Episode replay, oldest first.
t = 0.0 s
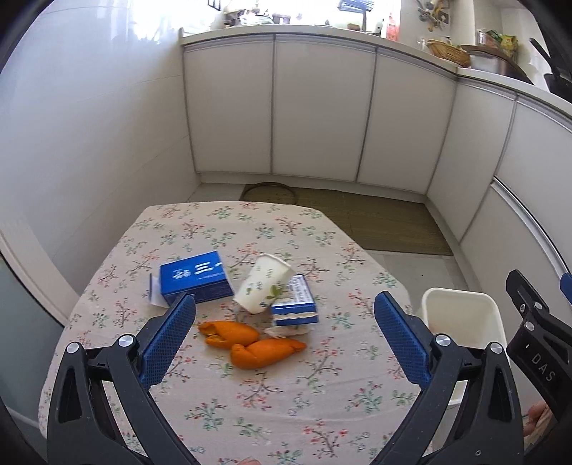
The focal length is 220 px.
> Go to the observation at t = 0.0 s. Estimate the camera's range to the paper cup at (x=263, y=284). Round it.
28 centimeters
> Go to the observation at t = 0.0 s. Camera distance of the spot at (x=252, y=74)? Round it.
71 centimeters
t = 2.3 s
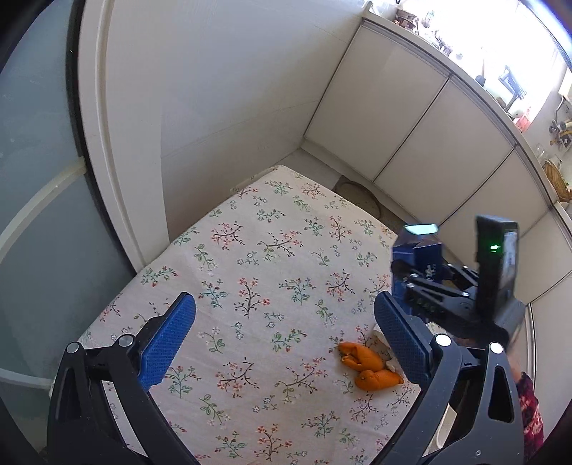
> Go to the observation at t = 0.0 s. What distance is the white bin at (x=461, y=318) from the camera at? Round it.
35 centimeters
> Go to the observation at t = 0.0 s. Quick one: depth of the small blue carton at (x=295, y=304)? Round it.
28 centimeters
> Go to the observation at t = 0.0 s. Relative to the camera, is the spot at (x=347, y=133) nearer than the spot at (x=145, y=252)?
no
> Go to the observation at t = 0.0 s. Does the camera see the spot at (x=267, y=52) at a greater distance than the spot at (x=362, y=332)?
yes
